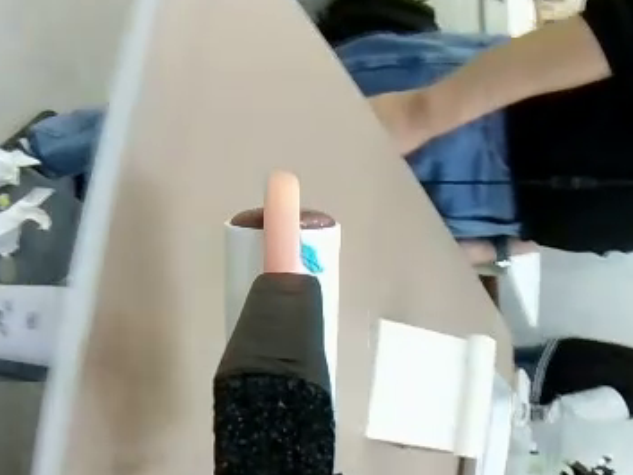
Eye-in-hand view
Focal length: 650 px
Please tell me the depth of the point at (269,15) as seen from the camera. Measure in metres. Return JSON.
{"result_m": 0.391}
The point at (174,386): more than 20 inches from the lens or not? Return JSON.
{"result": false}
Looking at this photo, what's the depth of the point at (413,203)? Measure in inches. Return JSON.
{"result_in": 25.8}
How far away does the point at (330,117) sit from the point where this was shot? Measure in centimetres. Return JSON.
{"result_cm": 47.0}
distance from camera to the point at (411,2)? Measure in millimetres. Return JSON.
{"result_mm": 2256}
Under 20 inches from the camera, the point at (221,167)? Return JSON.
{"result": true}
